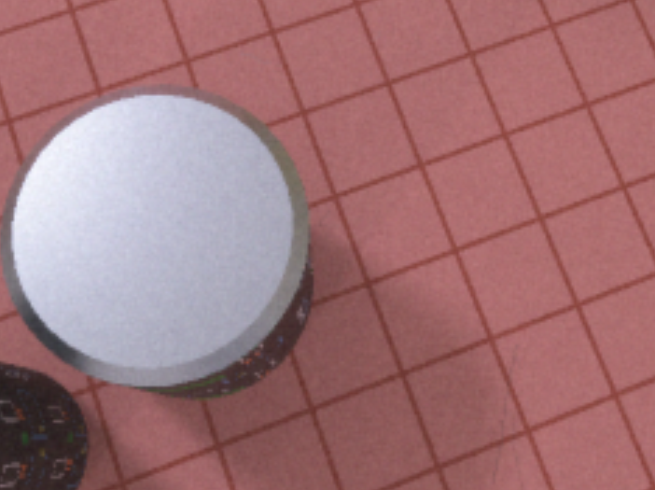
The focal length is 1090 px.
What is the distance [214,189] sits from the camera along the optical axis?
26.4 centimetres

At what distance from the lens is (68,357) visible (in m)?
0.259

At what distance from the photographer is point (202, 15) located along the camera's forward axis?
387 mm

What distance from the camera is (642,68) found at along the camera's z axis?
0.384 meters

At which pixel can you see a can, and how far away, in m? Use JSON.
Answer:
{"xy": [160, 242], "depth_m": 0.261}

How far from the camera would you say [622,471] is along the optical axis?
0.361 m

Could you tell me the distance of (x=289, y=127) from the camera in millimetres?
380
